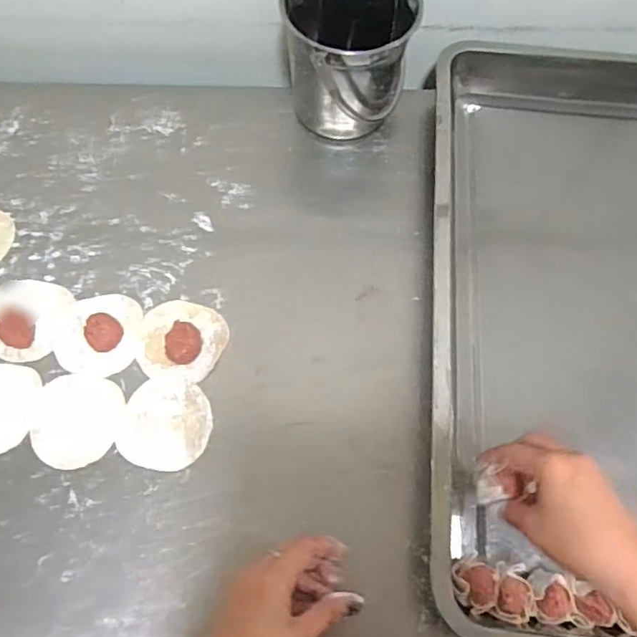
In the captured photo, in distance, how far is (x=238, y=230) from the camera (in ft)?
1.935

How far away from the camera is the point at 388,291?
0.573 meters

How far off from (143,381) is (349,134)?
355 mm

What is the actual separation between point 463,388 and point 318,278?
0.573ft

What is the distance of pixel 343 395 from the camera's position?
53.4 centimetres

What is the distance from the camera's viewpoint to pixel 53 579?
46.1 cm

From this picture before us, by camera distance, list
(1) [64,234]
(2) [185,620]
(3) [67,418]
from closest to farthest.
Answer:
(2) [185,620] → (3) [67,418] → (1) [64,234]

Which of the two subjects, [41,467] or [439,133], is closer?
[41,467]

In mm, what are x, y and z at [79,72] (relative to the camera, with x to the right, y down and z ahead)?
(-351, -360, 822)

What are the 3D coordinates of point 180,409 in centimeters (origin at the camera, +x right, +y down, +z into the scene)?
(-12.4, 8.1, 51.4)

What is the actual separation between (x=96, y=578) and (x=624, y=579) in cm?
38.0

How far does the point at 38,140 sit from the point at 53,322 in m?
0.229

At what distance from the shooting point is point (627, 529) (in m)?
0.363

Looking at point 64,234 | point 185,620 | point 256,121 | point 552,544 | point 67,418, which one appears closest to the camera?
point 552,544

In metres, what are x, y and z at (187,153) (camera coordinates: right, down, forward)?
(-0.145, -0.182, 0.626)

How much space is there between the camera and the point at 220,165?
0.620 metres

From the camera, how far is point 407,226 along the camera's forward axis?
600 millimetres

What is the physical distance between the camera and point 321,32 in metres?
0.602

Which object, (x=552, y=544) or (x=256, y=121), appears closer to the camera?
(x=552, y=544)

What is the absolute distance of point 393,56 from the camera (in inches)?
22.24

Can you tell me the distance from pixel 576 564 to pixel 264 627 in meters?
0.202

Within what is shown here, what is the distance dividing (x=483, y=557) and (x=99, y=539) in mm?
313

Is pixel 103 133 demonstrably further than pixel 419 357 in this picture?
Yes
